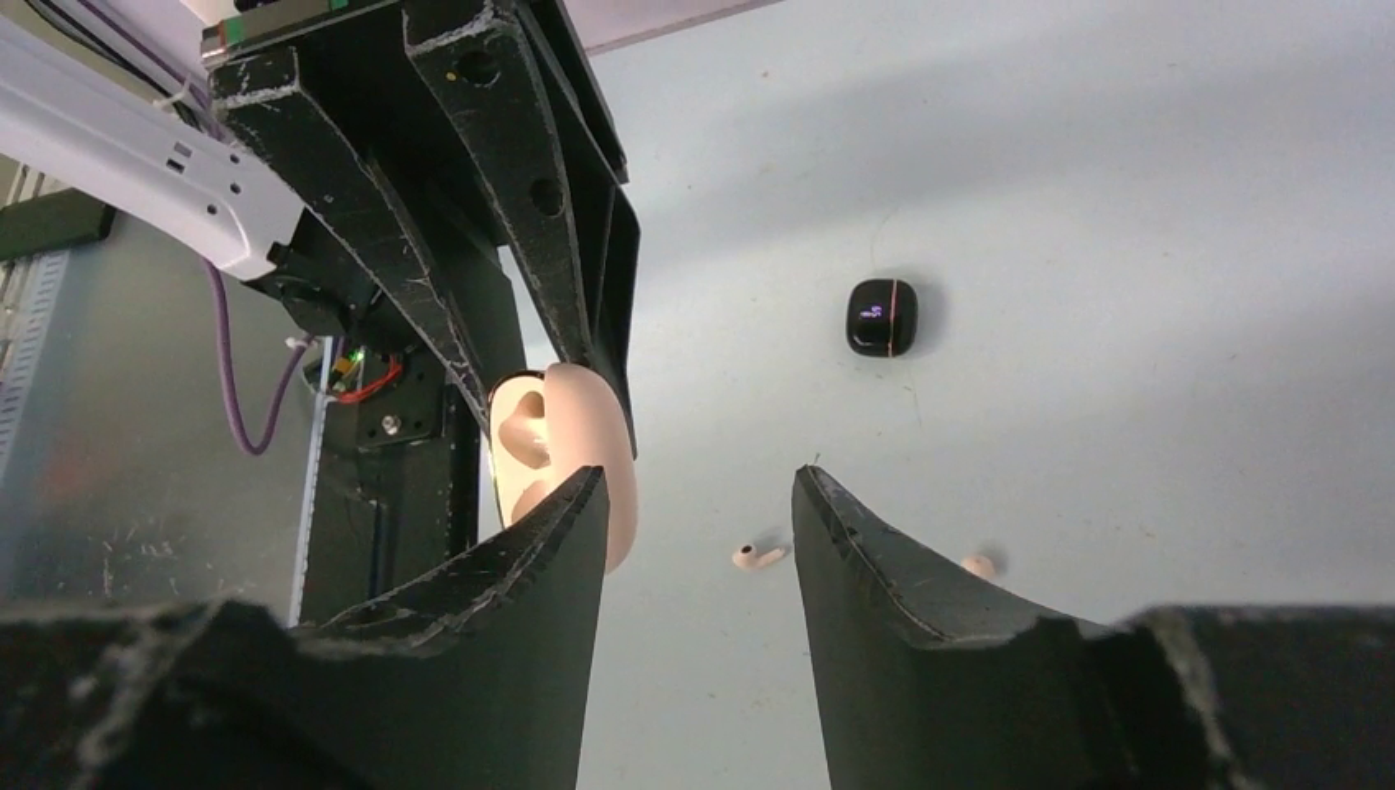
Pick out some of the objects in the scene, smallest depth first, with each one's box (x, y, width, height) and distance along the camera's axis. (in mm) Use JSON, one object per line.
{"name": "small beige plastic piece", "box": [489, 364, 149, 209], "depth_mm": 173}
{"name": "small beige plastic piece", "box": [732, 543, 56, 28], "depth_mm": 436}

